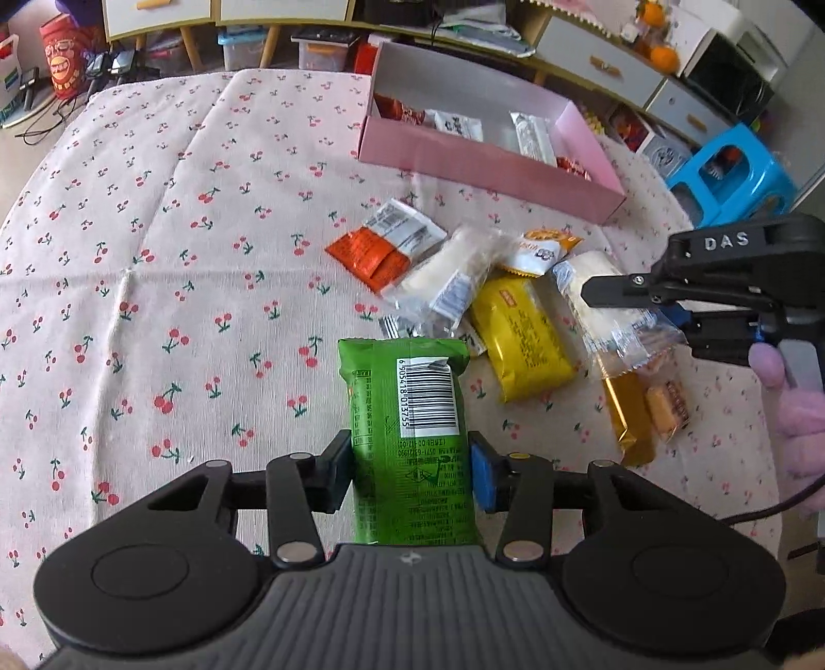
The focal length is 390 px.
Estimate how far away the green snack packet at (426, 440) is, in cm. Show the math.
Real size ≈ 4.0 cm
Edges: (352, 444), (467, 438)
Apparent size = sqrt((467 - 352)^2 + (444 - 438)^2) = 115 px
Distance from the camera = focal length * real size / apparent size = 390 * 4.0 / 115 = 13.6 cm
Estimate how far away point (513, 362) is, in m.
0.217
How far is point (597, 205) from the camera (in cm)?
31.4
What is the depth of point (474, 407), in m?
0.218
